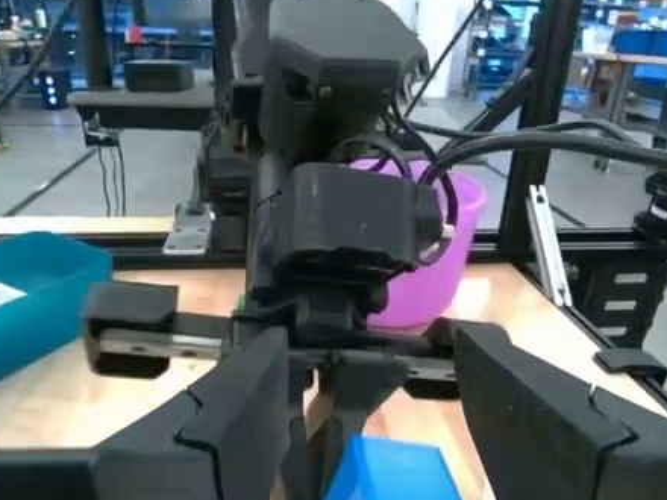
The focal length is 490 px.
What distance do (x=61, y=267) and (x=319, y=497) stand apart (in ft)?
1.448

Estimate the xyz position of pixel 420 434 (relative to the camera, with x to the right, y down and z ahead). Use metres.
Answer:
(0.064, 0.137, 0.363)

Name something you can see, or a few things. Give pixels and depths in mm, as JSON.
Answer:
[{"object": "block", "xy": [387, 479], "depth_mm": 152}]

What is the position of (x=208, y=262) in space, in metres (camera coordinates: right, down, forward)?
(-0.152, 0.016, 0.590)

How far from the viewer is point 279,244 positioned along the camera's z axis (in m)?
0.188

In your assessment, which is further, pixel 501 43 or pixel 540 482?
pixel 501 43

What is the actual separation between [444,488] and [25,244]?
1.647ft

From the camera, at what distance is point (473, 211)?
1.429ft

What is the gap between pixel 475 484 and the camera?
0.324 m

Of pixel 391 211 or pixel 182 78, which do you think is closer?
pixel 391 211

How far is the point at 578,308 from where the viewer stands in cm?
68.4

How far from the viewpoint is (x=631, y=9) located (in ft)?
13.981

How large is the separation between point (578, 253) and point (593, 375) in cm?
25.6

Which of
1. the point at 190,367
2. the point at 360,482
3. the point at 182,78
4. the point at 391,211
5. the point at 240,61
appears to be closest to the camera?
the point at 360,482

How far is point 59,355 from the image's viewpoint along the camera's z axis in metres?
0.426

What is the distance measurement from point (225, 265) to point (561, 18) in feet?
1.532

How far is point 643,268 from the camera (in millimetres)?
674

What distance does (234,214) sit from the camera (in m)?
0.612
